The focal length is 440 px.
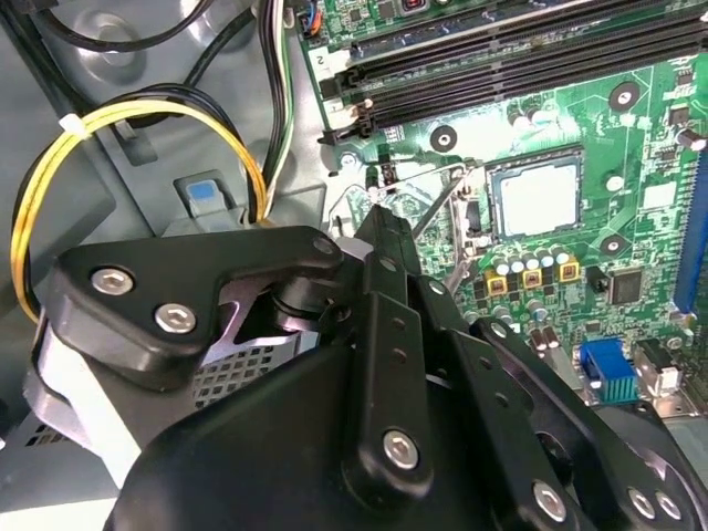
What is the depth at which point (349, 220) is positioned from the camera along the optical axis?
0.23 meters

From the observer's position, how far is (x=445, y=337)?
102 mm

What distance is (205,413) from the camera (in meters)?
0.06

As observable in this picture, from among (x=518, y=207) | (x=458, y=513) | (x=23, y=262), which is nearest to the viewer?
(x=458, y=513)

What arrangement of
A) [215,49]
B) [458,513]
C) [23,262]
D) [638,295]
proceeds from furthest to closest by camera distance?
[638,295] > [215,49] > [23,262] > [458,513]

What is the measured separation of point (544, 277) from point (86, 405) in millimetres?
219

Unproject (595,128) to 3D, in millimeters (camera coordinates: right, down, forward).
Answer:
(106, -58, 189)

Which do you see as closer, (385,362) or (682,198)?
(385,362)

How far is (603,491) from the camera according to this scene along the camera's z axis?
81 millimetres

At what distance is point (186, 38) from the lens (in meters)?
0.18

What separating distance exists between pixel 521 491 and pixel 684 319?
244 mm

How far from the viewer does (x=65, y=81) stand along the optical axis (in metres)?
0.19

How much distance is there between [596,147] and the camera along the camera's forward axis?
0.19 m

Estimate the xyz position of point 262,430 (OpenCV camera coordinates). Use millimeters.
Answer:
(-13, 25, 64)

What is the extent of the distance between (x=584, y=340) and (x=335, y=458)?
0.24 meters

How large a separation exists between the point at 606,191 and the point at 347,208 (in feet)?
0.41

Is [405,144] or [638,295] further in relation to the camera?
[638,295]

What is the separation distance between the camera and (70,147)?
12.7 cm

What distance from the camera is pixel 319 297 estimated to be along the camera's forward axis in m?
0.11

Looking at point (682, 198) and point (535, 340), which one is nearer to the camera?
point (682, 198)

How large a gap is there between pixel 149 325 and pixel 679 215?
0.24 meters

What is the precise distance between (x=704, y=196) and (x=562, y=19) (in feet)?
0.35

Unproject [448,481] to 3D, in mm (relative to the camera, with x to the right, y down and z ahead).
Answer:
(15, 35, 70)
